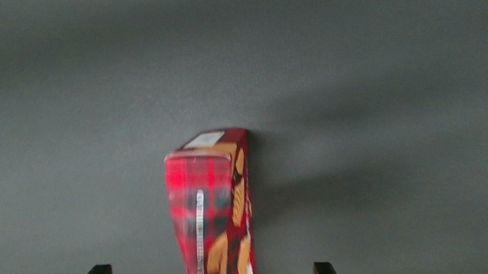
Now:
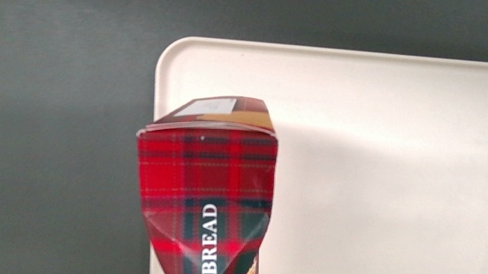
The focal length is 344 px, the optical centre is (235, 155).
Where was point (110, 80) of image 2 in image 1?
[475, 124]
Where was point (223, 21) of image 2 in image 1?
out of view
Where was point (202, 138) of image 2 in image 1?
moved
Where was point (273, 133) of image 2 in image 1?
moved
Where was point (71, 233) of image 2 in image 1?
out of view
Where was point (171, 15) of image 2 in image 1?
out of view
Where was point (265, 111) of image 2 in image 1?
moved
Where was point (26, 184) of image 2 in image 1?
[411, 262]
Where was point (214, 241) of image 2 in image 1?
moved
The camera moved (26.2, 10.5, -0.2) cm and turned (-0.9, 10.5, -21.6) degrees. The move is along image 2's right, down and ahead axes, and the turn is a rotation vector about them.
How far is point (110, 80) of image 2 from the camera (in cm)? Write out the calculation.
Match in image 1: (475, 124)
Lens distortion: small
Without the rotation = (475, 124) rotated by (0.9, -10.5, 21.6) degrees = (388, 193)
Disparity in x = 388 - 110 = 278 px
Pixels from centre = 388 - 235 = 153 px
Depth = (focal length · move right - pixels from centre · move ahead) / disparity = (344 · 26.2 - 153 · (-0.2)) / 278 = (9012.8 - (-30.6)) / 278 = 9043.4 / 278 = 32.5 cm
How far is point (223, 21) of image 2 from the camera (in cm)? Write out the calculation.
Match in image 1: out of view, so can't triangulate
Depth by eye ≈ 31.6 cm
